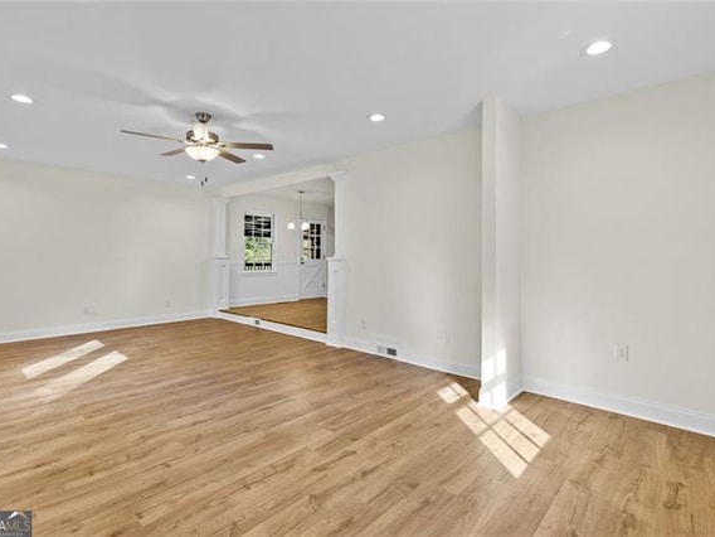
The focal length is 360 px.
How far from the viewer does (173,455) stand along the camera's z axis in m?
2.28

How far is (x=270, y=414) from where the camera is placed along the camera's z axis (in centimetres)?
290

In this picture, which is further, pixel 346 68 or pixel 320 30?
pixel 346 68

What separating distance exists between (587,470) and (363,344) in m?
2.98

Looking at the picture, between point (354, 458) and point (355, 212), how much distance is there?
10.8 ft

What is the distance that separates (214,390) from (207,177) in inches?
162

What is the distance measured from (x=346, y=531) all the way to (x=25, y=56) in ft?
11.5

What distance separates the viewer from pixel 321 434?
8.44ft

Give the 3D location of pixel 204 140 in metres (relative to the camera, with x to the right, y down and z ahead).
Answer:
(-1.41, -1.18, 3.33)

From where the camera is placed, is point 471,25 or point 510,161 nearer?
point 471,25

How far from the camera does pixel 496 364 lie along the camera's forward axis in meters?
3.08

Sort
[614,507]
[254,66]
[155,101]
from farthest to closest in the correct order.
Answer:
[155,101], [254,66], [614,507]

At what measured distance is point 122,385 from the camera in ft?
11.5

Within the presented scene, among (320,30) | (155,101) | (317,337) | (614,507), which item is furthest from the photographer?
(317,337)

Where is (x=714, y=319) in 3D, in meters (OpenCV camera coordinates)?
(2.53, 0.36, 2.57)

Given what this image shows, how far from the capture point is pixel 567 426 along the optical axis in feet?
8.82

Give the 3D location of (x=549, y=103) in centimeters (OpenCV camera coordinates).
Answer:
(168, -144, 316)

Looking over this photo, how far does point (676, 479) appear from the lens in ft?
6.71

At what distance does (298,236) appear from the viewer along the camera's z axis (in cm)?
927

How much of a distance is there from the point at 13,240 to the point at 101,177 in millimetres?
1506

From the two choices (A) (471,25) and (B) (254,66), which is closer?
(A) (471,25)

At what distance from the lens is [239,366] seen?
164 inches

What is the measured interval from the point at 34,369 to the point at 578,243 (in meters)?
5.63
